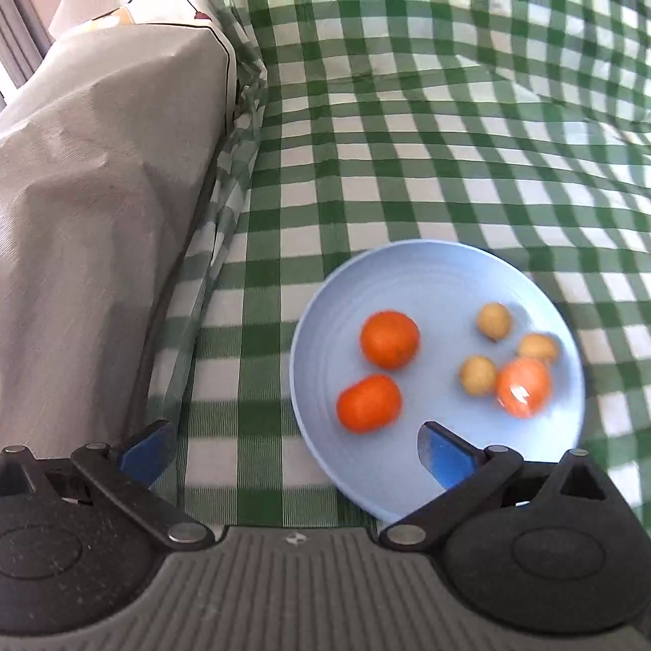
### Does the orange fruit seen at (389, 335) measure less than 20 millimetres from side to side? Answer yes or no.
No

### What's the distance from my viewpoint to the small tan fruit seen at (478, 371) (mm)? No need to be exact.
212

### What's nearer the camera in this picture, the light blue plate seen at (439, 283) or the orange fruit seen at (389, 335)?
orange fruit

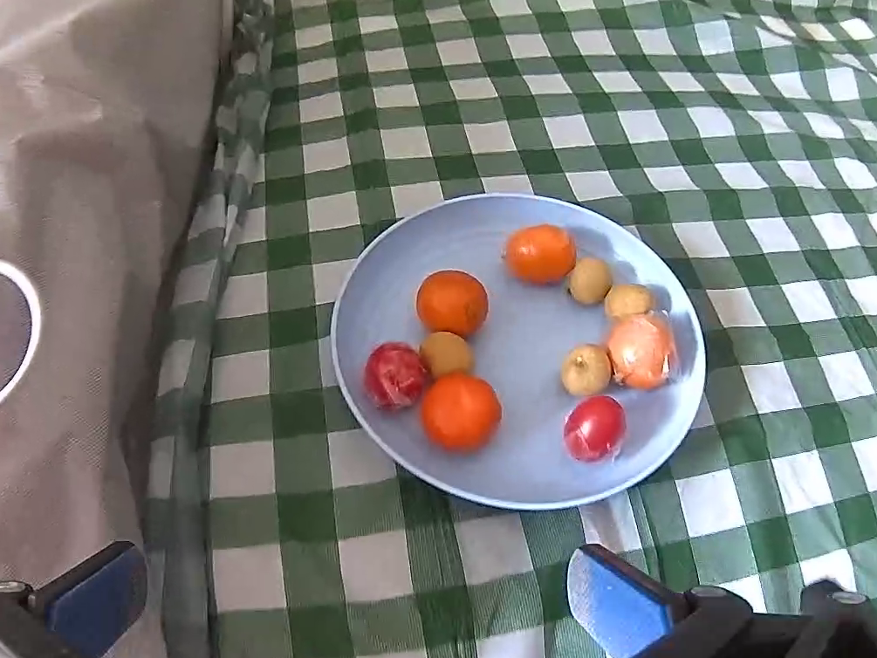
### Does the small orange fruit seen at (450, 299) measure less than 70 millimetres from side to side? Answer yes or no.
Yes

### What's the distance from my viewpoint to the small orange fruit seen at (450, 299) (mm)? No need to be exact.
331

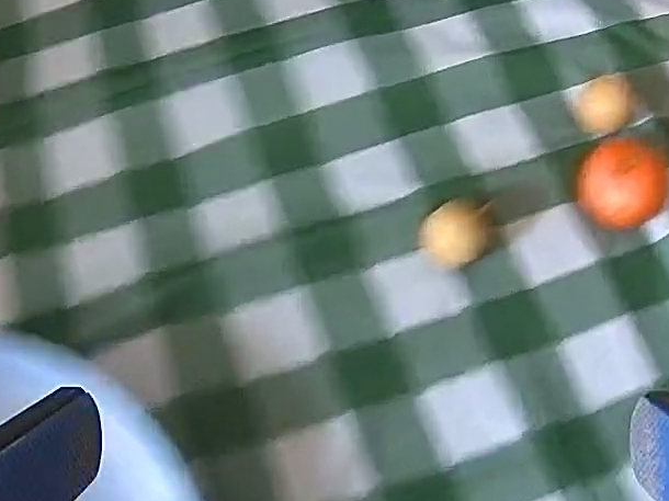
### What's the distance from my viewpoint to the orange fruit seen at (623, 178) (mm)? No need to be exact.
333

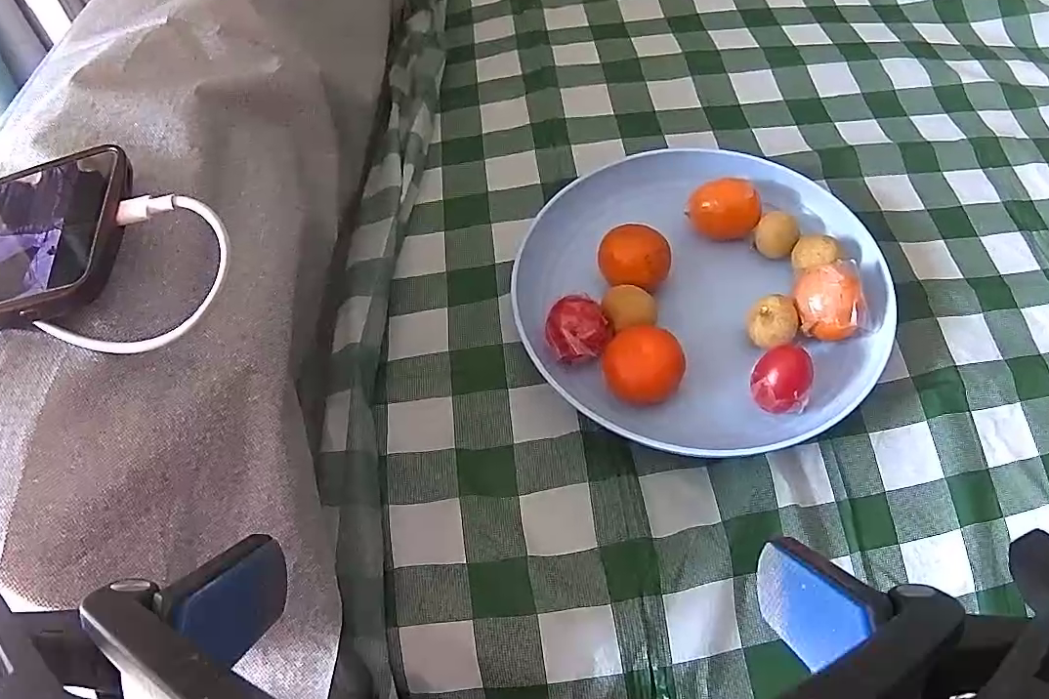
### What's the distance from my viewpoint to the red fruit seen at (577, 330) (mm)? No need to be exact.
343

